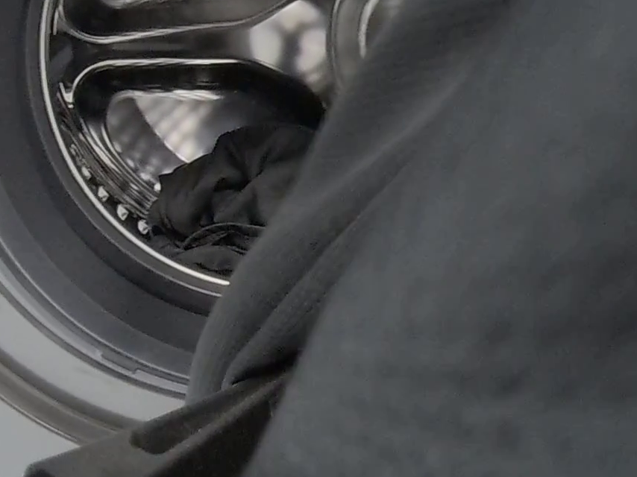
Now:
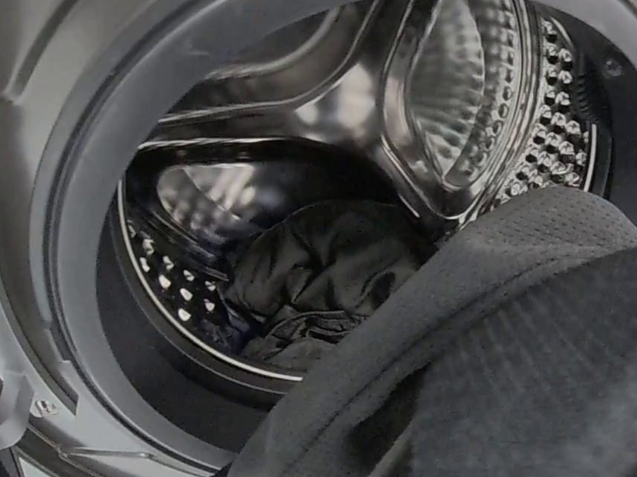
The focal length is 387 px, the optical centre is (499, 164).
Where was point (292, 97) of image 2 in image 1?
[249, 17]
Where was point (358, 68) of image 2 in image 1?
[314, 3]
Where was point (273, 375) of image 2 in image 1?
[163, 262]
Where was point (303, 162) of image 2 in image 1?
[252, 99]
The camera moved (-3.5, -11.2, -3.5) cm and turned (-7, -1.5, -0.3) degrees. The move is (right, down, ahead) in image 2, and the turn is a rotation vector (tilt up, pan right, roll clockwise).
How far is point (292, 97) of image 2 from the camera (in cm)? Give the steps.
In image 1: (249, 17)
Lens distortion: too large to triangulate
Depth by eye: about 34.3 cm
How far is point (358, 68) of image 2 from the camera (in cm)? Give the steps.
In image 1: (314, 3)
Lens distortion: too large to triangulate
Depth by eye: about 36.4 cm
